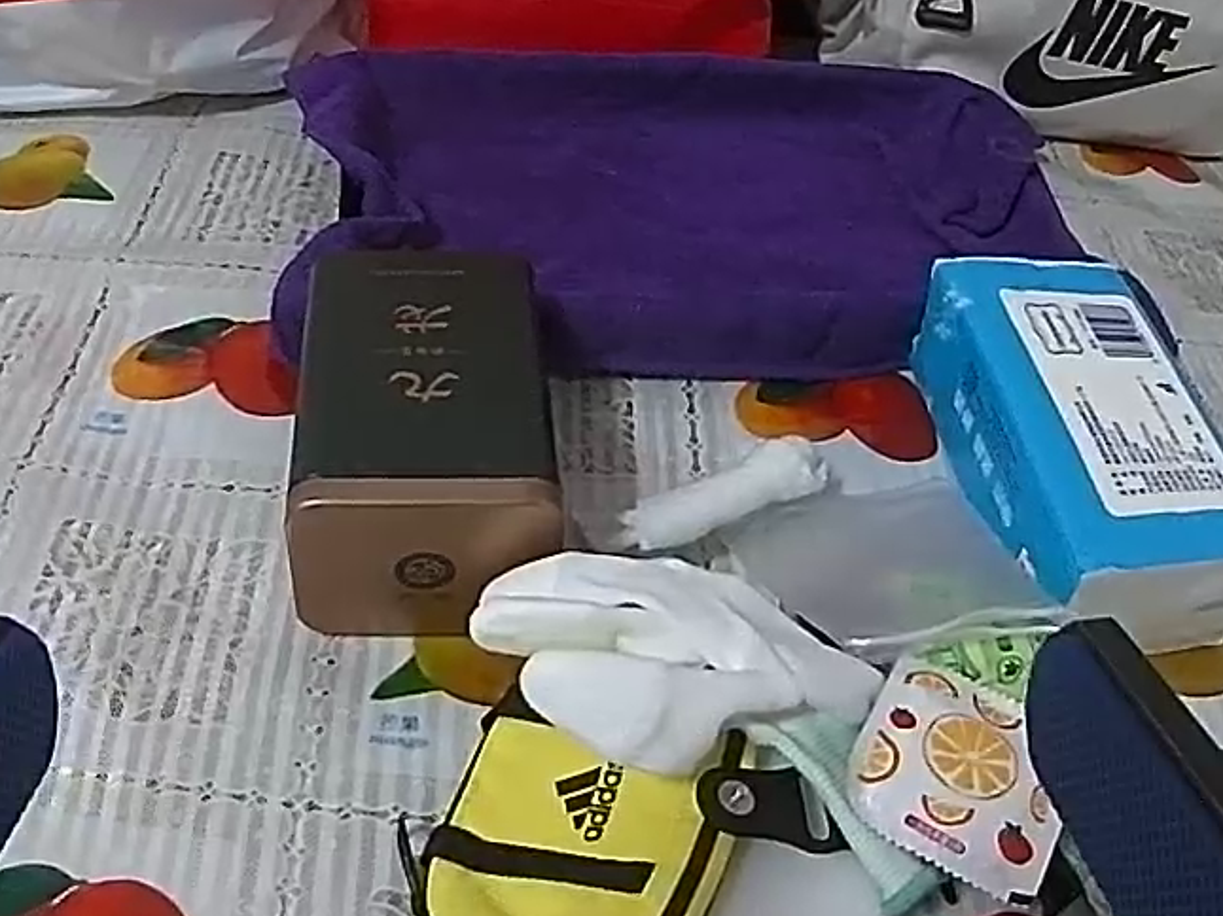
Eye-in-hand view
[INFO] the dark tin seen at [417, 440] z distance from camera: 34 cm
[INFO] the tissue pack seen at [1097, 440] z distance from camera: 36 cm
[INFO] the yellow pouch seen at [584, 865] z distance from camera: 27 cm
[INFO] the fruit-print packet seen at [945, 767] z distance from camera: 28 cm
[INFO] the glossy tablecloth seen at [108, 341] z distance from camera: 45 cm
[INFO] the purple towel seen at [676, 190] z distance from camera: 57 cm
